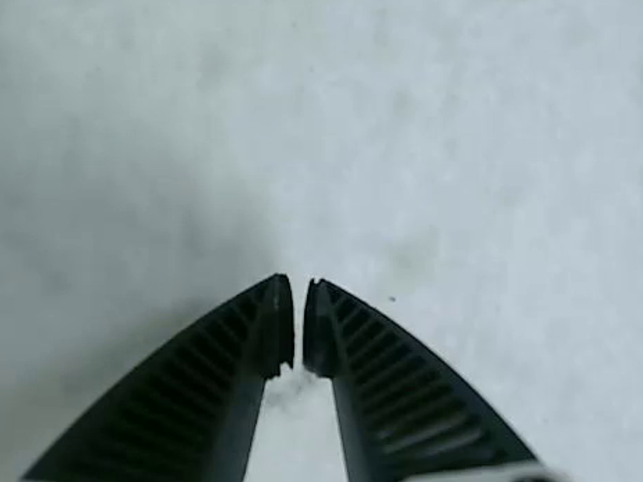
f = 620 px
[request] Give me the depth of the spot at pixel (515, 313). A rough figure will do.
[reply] 153 mm
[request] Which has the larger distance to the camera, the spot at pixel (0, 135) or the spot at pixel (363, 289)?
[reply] The spot at pixel (363, 289)
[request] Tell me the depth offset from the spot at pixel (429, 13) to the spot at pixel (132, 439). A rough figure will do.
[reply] -54 mm
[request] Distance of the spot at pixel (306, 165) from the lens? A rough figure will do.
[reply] 136 mm
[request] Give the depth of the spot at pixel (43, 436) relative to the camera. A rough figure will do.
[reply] 124 mm
